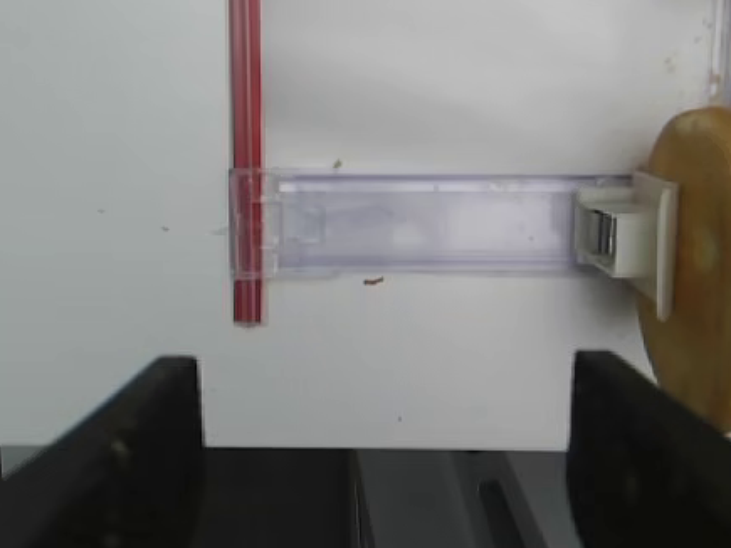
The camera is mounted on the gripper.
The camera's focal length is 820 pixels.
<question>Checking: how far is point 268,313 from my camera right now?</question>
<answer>about 29.8 cm</answer>
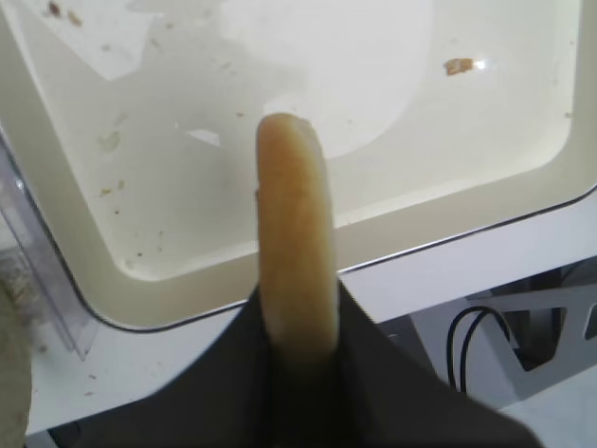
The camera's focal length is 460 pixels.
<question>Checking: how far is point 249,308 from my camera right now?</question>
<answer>about 9.8 cm</answer>
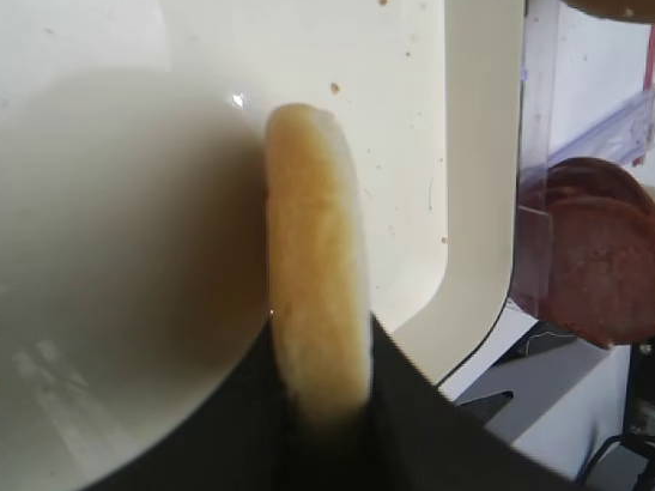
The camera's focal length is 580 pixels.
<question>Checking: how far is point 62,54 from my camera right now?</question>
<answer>about 11.4 cm</answer>
